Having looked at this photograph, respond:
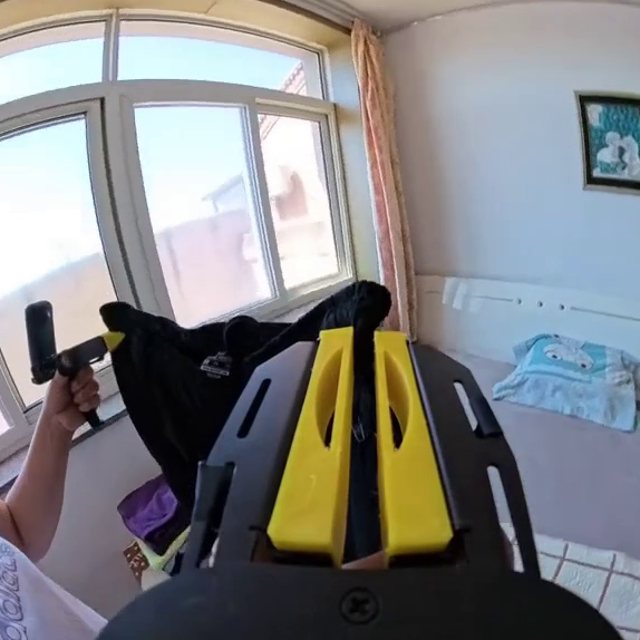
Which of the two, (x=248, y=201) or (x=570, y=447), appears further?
(x=248, y=201)

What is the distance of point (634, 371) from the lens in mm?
1170

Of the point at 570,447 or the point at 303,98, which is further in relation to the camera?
the point at 303,98

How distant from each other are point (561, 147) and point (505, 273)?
2.828ft

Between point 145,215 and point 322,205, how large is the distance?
3.898 ft

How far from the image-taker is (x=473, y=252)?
1.859m

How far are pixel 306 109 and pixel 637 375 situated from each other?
2641 millimetres

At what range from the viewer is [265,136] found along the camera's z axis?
68.46 inches

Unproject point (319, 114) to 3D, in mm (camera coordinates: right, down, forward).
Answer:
(-50, -1421, 1942)

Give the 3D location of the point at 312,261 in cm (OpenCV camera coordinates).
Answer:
(-5.3, -39.0, 208.7)

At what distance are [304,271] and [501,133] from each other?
1.503 meters

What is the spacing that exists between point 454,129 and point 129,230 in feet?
6.135

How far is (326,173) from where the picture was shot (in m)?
2.072

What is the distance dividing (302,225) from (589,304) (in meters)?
1.830

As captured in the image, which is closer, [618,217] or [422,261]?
[618,217]

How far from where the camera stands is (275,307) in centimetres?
178.8

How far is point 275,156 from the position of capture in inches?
71.18

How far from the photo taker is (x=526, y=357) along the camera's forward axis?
5.026 ft

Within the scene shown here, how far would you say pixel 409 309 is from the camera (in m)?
2.096

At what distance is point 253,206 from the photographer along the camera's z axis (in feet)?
5.635

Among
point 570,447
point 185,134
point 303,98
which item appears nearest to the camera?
point 570,447

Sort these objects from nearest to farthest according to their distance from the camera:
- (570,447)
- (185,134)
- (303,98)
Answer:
(570,447) → (185,134) → (303,98)

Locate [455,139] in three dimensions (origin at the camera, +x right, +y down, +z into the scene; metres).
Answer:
(0.796, -1.170, 1.696)
